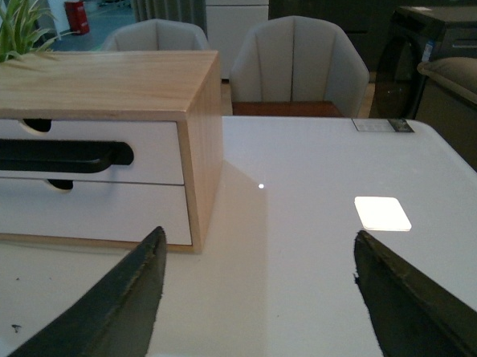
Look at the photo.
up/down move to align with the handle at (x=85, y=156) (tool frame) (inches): 3.7 down
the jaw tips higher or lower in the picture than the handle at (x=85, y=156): lower
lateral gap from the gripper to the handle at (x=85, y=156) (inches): 6.7 to the left
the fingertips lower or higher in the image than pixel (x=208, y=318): higher
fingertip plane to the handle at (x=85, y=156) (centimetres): 23.3
